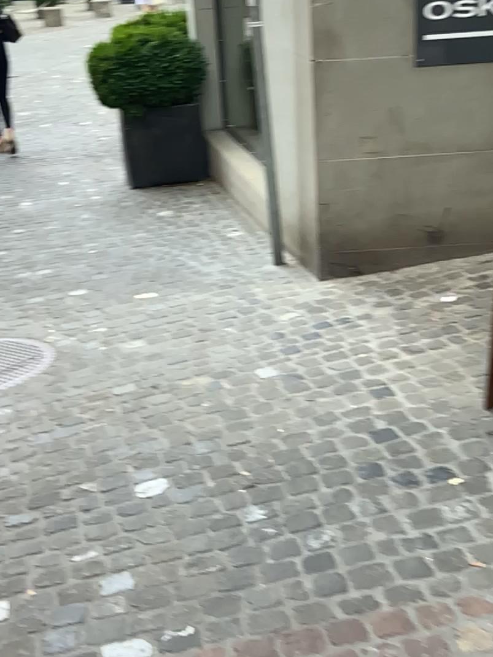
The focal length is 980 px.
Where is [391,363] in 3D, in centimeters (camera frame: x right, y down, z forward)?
(56, 13, 377)

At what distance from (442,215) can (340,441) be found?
1995mm

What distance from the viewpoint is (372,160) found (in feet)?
15.5

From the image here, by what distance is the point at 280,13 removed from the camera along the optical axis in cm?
474

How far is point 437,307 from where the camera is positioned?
432cm

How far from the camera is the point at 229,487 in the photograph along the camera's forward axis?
303 cm

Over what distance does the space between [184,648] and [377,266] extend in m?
2.91

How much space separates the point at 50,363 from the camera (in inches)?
167

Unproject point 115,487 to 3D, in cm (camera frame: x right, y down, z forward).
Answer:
(-41, 50, 311)

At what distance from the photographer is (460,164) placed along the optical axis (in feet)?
15.6

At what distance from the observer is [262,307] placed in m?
4.61

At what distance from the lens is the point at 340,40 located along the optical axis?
453 centimetres

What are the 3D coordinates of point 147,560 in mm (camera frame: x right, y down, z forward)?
(-273, 641, 2708)

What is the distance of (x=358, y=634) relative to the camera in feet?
7.57
